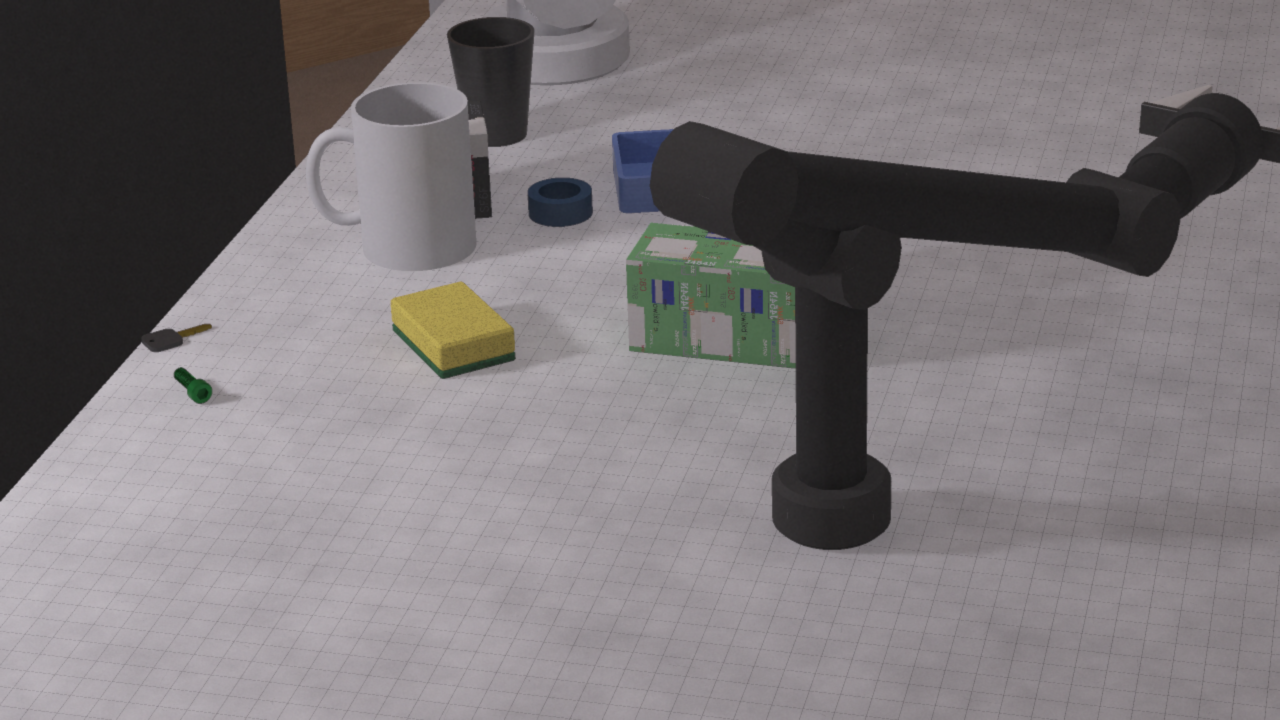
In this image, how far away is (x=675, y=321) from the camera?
1897 millimetres

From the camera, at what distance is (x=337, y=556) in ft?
5.553

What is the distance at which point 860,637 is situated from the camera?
1596 millimetres

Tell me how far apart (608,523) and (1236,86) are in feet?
2.767

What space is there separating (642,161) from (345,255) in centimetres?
26.5

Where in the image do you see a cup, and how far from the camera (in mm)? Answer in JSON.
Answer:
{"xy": [495, 72], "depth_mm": 2203}

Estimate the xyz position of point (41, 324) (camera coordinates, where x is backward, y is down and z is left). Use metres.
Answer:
(-2.461, -0.031, 0.526)

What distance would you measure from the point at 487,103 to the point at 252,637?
0.711 meters

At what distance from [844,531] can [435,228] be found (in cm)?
49.1

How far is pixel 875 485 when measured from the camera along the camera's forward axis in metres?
1.678

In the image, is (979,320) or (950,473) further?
(979,320)

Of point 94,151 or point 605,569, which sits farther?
point 94,151

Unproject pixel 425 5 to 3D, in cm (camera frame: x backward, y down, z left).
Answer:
(-493.7, -62.5, 37.8)

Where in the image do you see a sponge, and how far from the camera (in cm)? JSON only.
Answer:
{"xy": [453, 329], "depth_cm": 190.0}

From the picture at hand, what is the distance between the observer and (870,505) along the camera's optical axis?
1670 millimetres

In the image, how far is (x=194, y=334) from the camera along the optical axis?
77.20 inches

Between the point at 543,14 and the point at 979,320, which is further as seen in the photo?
the point at 543,14

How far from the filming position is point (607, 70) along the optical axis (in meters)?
2.364

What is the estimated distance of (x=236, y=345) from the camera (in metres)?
1.946
